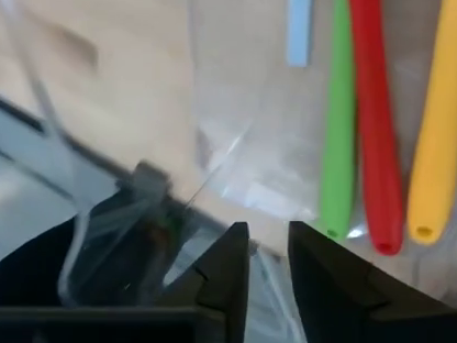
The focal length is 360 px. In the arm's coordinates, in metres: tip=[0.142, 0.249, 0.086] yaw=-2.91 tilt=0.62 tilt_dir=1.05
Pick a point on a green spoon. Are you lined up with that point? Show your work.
Green spoon: at (338, 148)
Spot straight below the gripper: (335, 100)
Offset right in the picture ≈ 0.007 m
Offset up in the picture ≈ -0.025 m
Picture right, in the arm's axes = (cos(yaw), sin(yaw)) = (cos(-2.91), sin(-2.91)) = (-0.973, -0.230)
Picture up, in the arm's axes = (-sin(yaw), cos(yaw)) = (0.230, -0.973)
Move = offset right · picture right + offset up · picture up = 0.007 · (-0.973, -0.230) + (-0.025) · (0.230, -0.973) = (-0.013, 0.023) m
Goal = tip + move = (0.142, 0.249) + (-0.013, 0.023) = (0.129, 0.272) m
Distance to move = √((-0.013)² + 0.023²) = 0.026 m
Lined up (within 0.02 m)? 0.026 ≥ 0.02, so no
